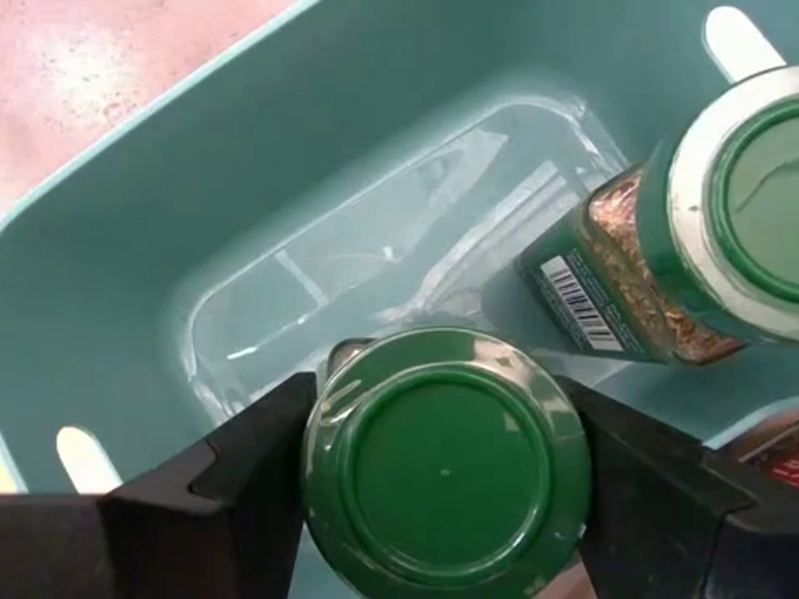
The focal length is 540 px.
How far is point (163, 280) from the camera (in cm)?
18.5
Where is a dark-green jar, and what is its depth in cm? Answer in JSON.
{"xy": [445, 475], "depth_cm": 7.7}
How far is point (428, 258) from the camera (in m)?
0.19
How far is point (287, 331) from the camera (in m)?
0.20
